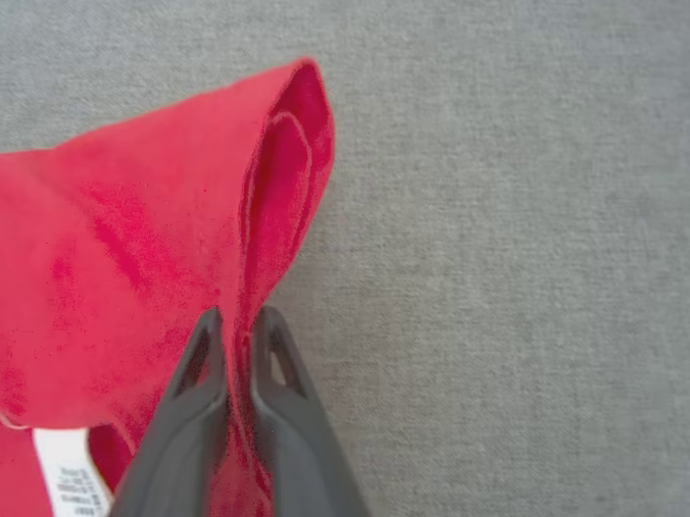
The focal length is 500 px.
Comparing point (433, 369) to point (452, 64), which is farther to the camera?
point (452, 64)

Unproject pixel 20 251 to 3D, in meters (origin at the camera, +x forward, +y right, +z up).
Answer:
(0.131, -0.093, 0.002)

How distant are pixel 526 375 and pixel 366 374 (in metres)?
0.044

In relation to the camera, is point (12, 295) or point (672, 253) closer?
point (12, 295)

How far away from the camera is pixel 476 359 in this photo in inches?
5.81

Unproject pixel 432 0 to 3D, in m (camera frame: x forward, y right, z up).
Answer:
(0.182, 0.030, 0.090)

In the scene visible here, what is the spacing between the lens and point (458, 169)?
0.163 metres

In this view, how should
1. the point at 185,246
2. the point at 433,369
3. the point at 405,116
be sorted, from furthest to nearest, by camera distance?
the point at 405,116 > the point at 433,369 > the point at 185,246

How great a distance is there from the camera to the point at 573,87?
17.5 cm

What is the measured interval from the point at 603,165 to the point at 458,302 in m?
0.064

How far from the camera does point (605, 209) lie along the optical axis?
16.3cm

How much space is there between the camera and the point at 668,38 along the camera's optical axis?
0.602 ft

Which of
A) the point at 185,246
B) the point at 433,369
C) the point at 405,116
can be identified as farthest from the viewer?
the point at 405,116

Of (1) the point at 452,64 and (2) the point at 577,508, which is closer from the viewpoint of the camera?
(2) the point at 577,508

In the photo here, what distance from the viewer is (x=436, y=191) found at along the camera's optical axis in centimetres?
16.1

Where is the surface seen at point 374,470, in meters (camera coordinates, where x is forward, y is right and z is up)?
(0.138, 0.008, -0.058)

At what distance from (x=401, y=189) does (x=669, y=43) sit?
0.105m

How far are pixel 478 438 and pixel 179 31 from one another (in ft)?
0.544

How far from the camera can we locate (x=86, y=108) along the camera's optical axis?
6.42 inches

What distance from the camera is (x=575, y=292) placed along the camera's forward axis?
15.5 centimetres

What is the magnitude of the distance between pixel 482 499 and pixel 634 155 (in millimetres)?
113

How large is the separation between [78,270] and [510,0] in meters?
0.169

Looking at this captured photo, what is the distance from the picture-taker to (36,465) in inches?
4.86
